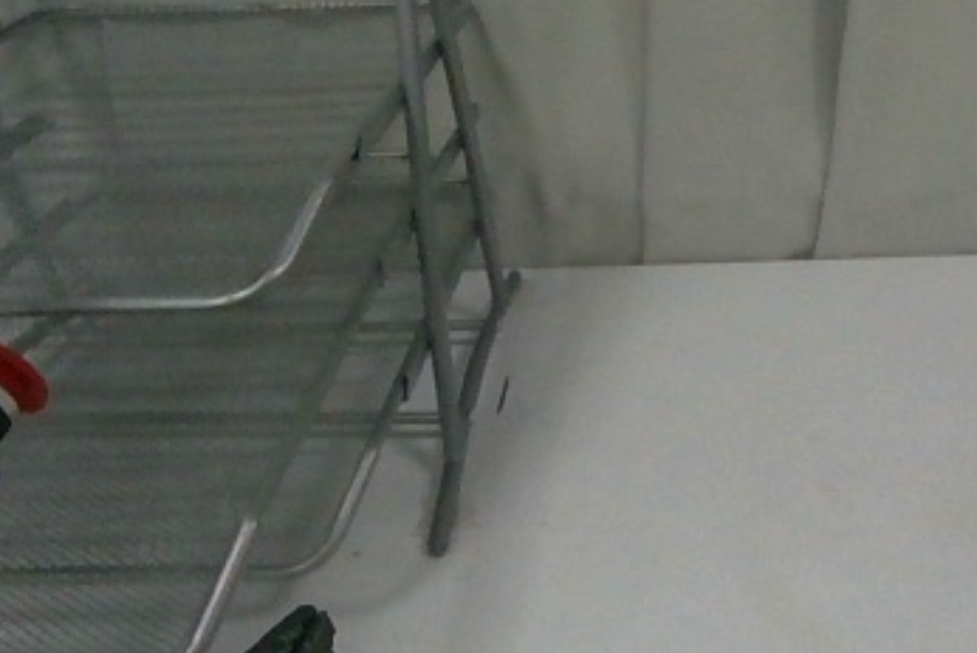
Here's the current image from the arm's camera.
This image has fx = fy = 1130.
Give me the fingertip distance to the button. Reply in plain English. Roughly 41.0 cm.
